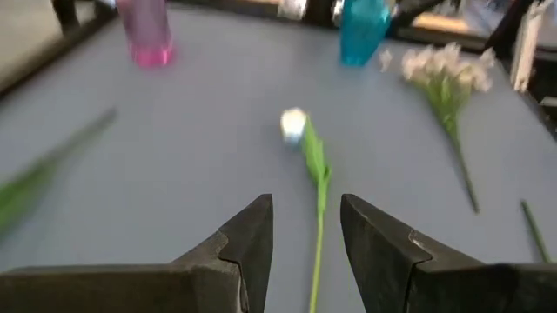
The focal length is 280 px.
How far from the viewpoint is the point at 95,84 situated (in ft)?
1.232

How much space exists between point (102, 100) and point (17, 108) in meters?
0.088

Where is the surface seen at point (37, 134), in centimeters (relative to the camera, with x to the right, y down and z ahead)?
(-26.8, -2.7, 30.7)

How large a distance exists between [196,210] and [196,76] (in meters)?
0.231

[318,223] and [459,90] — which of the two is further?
[459,90]

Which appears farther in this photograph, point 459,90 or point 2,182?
point 459,90

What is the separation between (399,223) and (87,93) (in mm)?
414

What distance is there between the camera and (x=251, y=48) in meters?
0.488

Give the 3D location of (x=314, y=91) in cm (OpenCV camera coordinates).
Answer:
(4.9, -10.0, 41.9)

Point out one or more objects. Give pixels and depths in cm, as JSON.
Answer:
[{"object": "white tulip", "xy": [294, 124], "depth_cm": 32.3}]

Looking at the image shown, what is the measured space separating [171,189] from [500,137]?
1.437 feet

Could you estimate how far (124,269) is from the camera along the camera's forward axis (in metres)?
0.035

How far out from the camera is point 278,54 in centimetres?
48.1

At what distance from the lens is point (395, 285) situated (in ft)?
0.215

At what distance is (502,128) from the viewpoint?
16.05 inches

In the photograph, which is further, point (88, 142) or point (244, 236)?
point (88, 142)

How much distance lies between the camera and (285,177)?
1.001 ft

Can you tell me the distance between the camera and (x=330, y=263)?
0.247m
